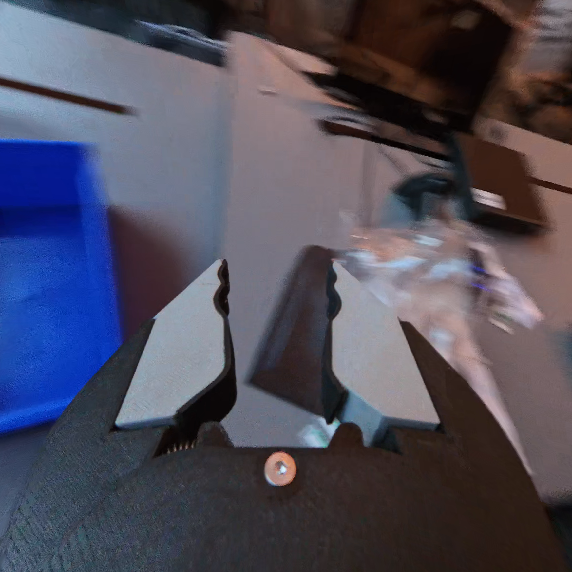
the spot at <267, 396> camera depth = 31 centimetres.
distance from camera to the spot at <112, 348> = 32 centimetres.
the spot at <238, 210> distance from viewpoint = 37 centimetres.
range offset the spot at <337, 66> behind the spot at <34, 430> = 19 centimetres.
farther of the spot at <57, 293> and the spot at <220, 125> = The spot at <220, 125>.
